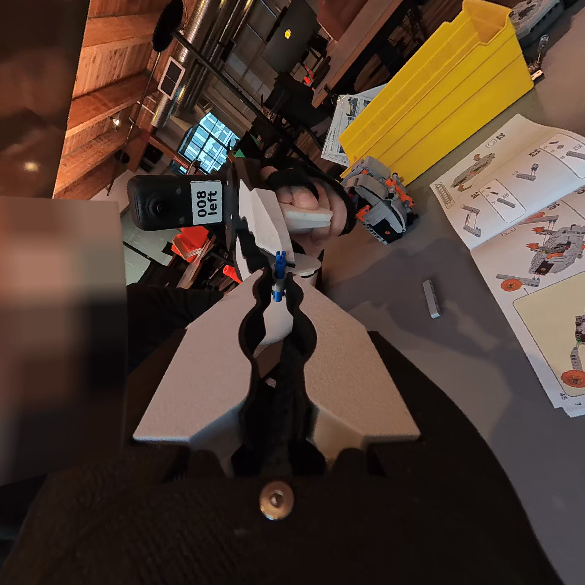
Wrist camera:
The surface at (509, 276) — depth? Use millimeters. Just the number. 275
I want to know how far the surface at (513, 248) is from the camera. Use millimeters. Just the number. 285
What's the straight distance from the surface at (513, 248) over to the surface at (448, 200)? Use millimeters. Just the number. 136
